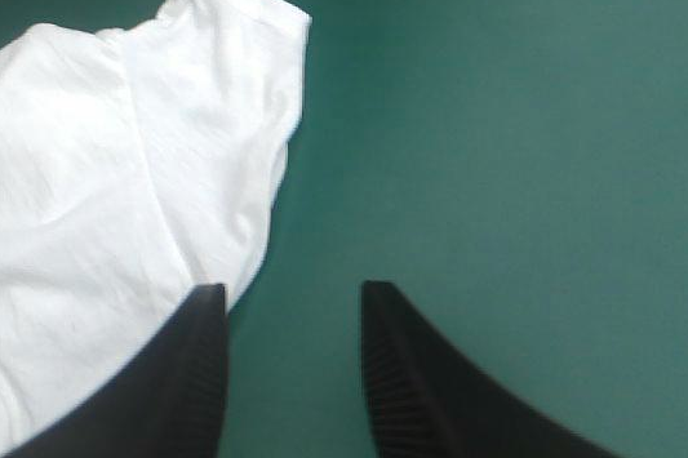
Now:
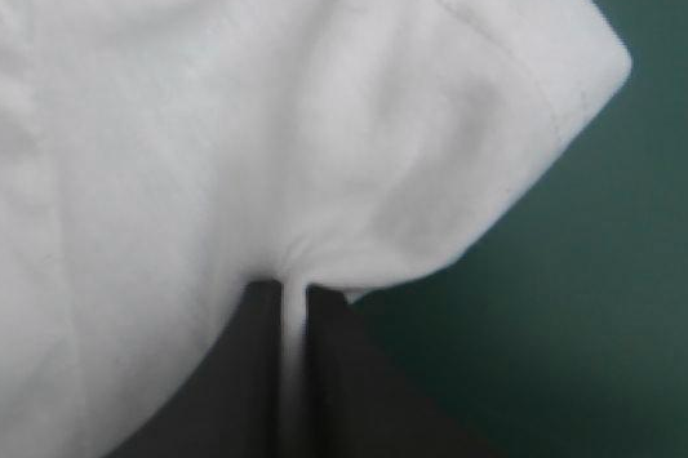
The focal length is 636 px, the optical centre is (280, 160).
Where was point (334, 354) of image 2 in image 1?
on the gripper
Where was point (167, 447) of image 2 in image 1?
on the gripper
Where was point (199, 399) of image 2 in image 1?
on the gripper
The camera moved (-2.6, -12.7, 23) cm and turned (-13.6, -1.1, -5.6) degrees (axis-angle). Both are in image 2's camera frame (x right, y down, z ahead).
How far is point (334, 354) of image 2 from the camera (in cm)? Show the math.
Match in image 1: it moves with the camera, so can't triangulate
Estimated depth ≈ 9.1 cm
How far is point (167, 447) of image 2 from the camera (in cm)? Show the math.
Match in image 1: it moves with the camera, so can't triangulate
Estimated depth ≈ 6.9 cm
